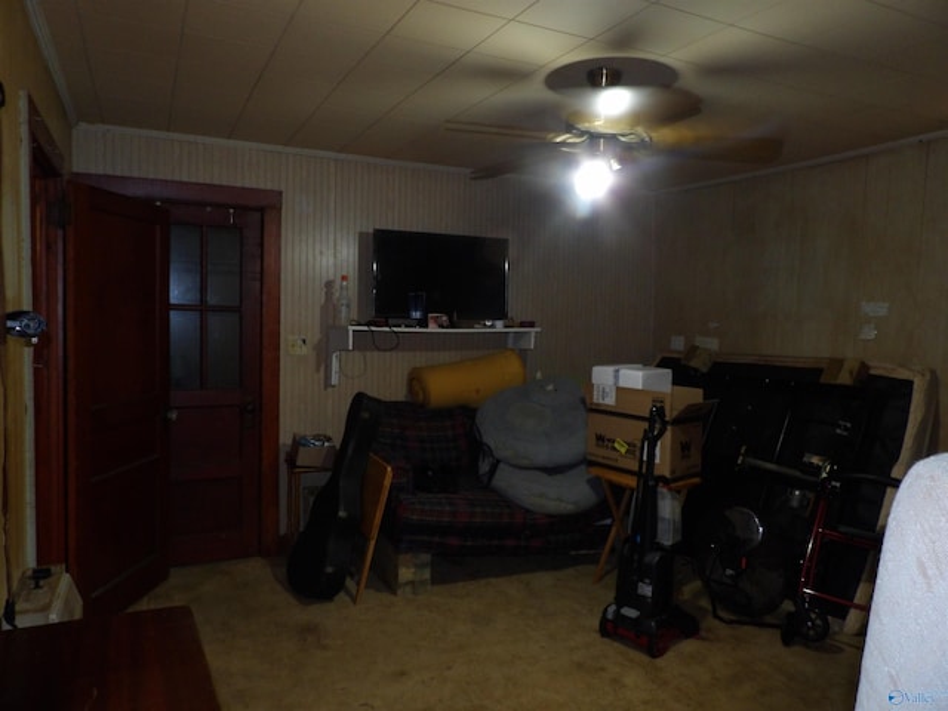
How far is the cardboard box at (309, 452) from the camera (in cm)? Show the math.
Edges: (288, 451), (336, 451)
Actual size ≈ 28.0 cm
Apparent size = 336 - 288 = 48 px
Focal length ≈ 660 px
Distance = focal length × actual size / apparent size = 660 × 28.0 / 48 = 385.0 cm
